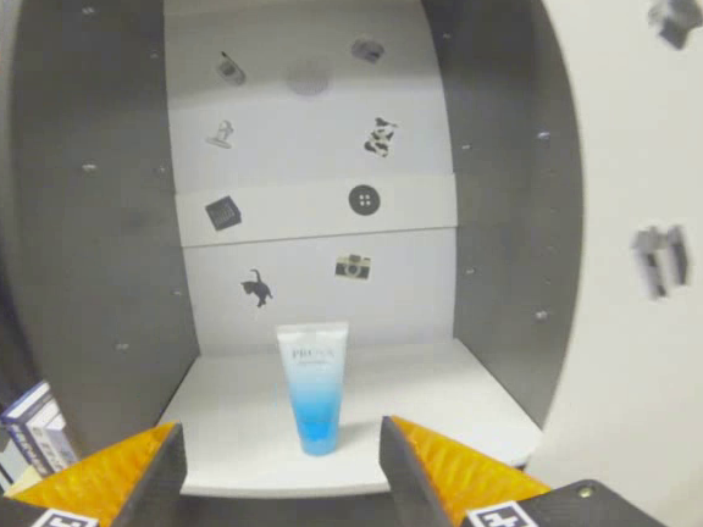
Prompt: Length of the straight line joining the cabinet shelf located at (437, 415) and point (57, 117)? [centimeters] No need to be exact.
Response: It comes to 41 centimeters.

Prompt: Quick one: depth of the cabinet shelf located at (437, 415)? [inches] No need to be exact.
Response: Around 13 inches.

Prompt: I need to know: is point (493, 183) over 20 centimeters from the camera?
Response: Yes.

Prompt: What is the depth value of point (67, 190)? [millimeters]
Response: The camera is 209 millimeters from point (67, 190).

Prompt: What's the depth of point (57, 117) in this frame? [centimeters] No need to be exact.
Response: That's 19 centimeters.

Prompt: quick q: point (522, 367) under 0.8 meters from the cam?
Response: Yes.

